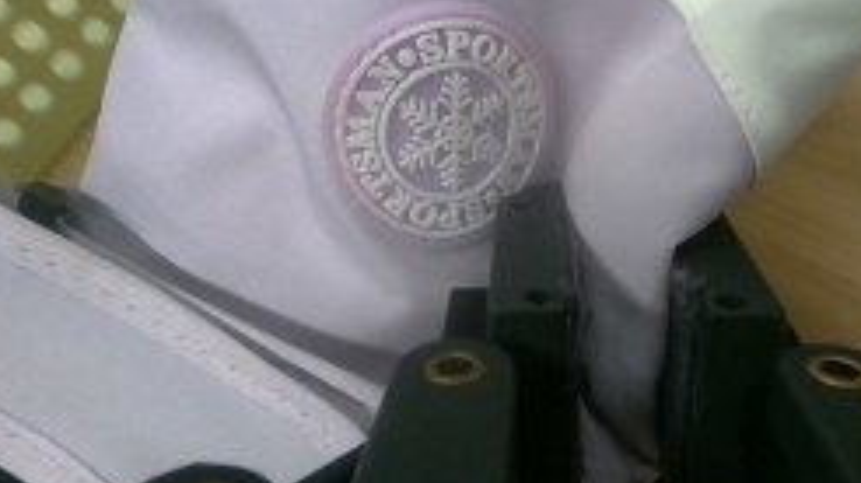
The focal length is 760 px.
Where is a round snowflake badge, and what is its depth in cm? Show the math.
Location: (439, 106)
Endpoints: (439, 15), (439, 239)
Size in pixels = 239 - 15 = 224 px
Real size ≈ 2.8 cm
Distance from the camera = focal length · real size / size in pixels = 760 · 2.8 / 224 = 9.5 cm
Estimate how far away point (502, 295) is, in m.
0.080
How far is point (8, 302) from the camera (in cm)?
9.4
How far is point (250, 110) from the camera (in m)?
0.092
